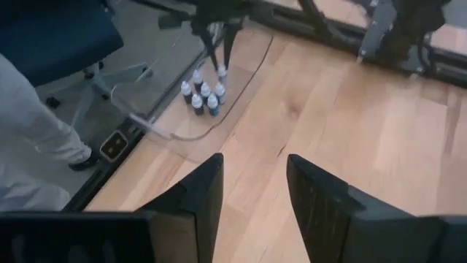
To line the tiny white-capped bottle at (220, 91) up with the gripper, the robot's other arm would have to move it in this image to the right.
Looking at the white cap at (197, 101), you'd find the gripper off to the right in this shot.
